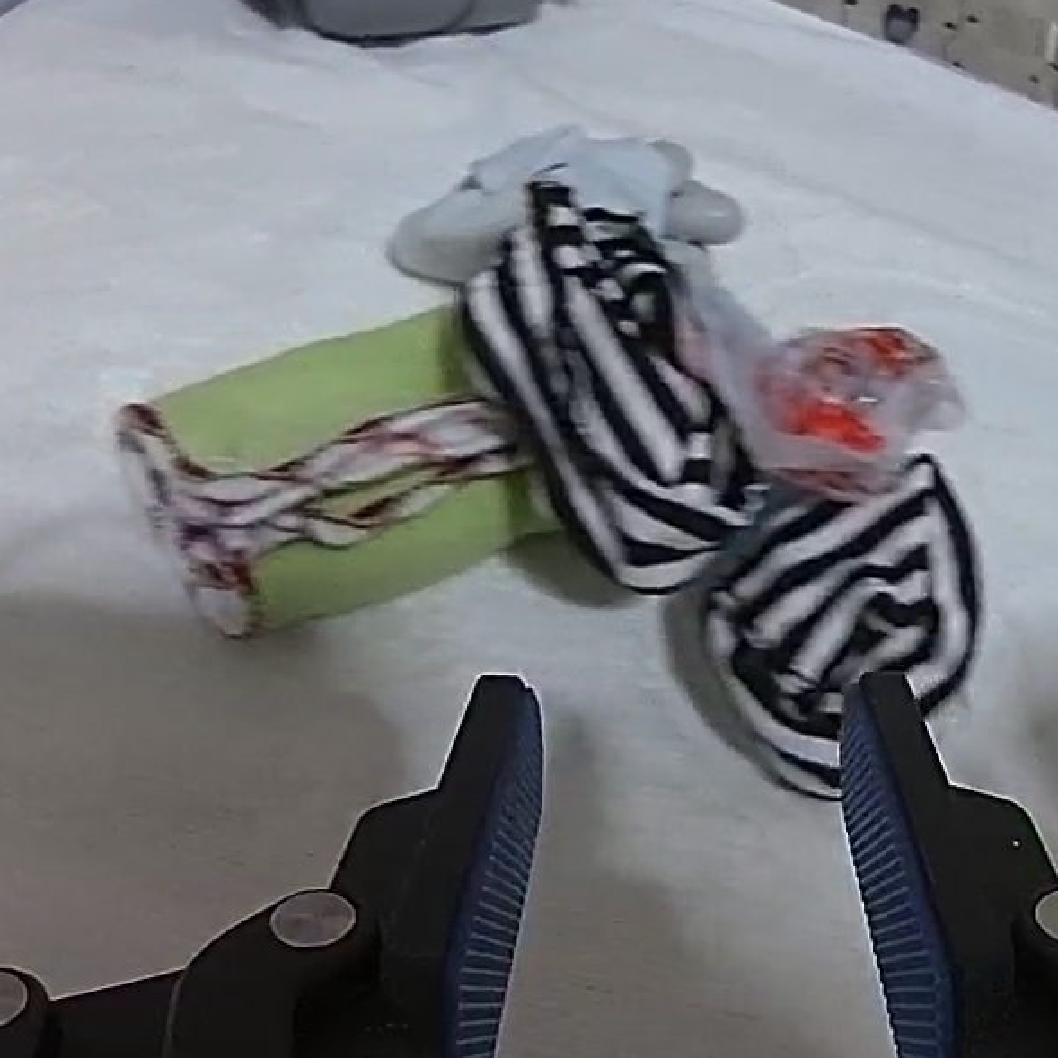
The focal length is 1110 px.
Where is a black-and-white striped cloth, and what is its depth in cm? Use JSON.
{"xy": [811, 590], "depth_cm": 21.0}
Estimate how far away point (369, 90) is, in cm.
36.7
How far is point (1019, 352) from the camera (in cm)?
37.2
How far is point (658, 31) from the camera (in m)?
0.489
